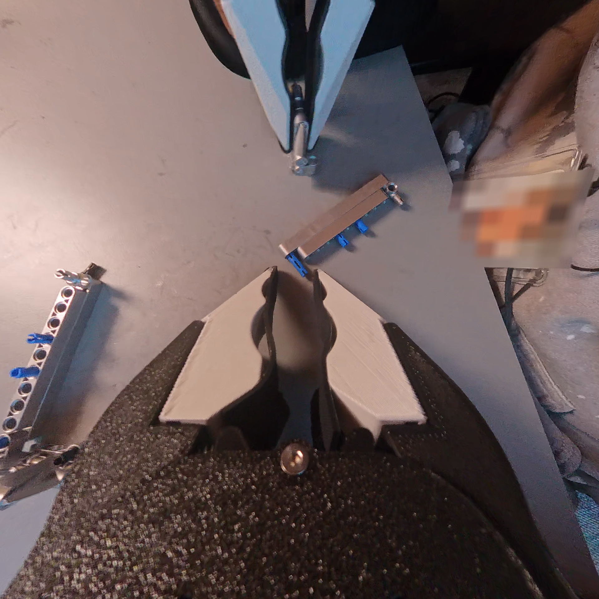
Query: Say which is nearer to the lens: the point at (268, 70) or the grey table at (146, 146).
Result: point at (268, 70)
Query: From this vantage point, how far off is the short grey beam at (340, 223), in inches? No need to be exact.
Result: 6
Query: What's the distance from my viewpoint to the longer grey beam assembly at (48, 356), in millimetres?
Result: 124
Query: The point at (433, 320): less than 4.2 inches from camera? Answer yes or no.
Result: No
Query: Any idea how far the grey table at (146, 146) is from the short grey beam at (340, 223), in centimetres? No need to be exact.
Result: 14
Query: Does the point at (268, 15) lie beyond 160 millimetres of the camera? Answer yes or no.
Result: No
